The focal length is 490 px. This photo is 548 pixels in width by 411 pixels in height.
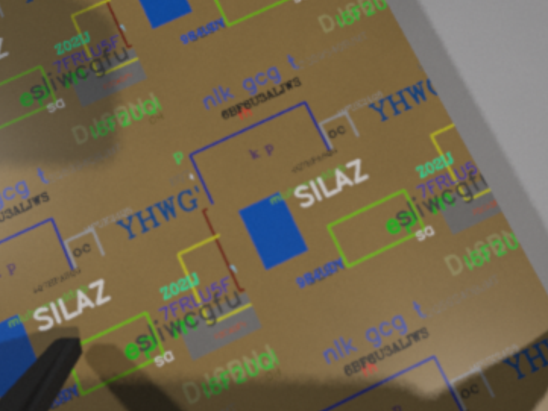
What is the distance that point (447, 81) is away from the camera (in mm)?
137

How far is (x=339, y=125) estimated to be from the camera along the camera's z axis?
4.74 inches

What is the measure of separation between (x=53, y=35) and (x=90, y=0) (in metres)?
0.013

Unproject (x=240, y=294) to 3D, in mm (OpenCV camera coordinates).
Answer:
(-8, 21, 114)

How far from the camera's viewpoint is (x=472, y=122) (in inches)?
5.31

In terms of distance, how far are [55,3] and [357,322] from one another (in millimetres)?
110

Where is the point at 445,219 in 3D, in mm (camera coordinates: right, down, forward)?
(41, 3, 116)

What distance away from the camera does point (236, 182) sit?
11.8cm

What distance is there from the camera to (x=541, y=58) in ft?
0.452

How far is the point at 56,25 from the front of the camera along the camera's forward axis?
12.6cm

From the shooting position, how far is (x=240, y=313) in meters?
0.113

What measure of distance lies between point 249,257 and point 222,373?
0.027 metres

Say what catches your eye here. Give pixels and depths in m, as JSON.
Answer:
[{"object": "book", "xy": [149, 202], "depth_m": 0.118}]

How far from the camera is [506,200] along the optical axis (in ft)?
0.430
